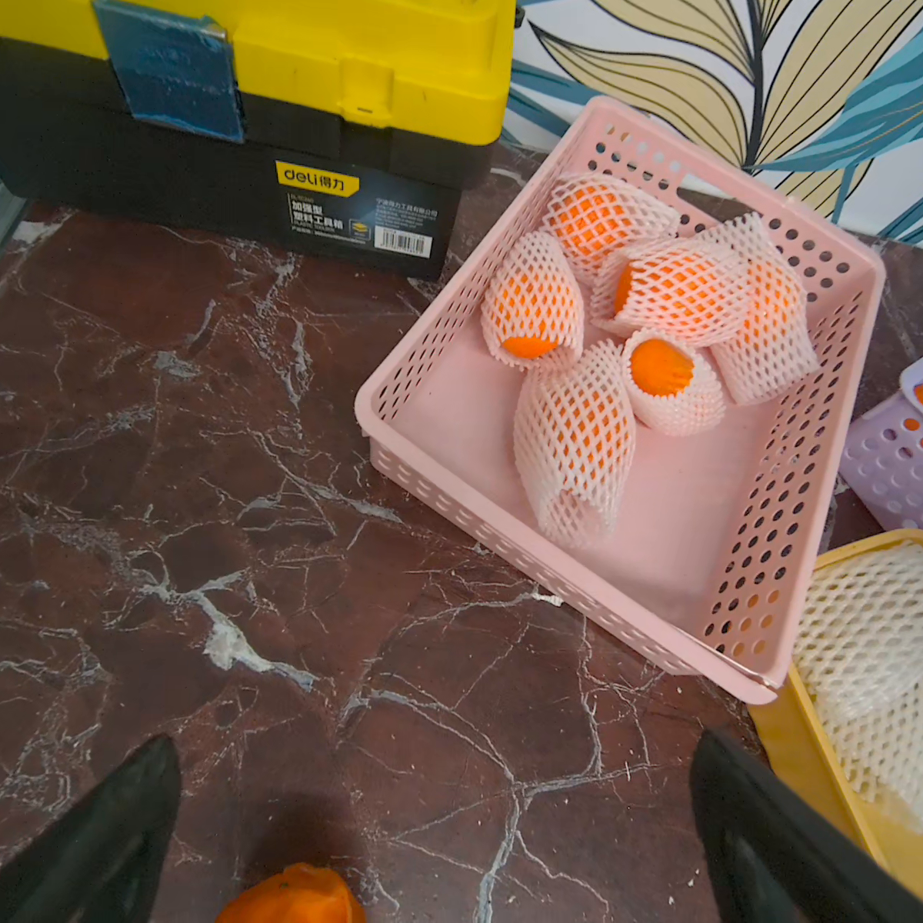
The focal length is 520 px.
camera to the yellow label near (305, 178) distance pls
Close to 33.9 centimeters.
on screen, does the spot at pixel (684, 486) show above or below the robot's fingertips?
In the camera image, the spot at pixel (684, 486) is above the robot's fingertips.
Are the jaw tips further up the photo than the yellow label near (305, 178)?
No.
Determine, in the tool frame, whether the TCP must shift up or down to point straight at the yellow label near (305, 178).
The gripper should go up.
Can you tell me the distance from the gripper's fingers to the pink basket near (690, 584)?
31.3 centimeters, roughly.
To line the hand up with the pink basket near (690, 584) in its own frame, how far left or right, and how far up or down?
It's 17.5 centimeters right and 14.3 centimeters down.
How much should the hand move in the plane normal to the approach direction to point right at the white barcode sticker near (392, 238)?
Shift 3.0 centimeters left and 5.3 centimeters up.
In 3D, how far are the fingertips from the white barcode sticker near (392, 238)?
Distance is 34.7 centimeters.
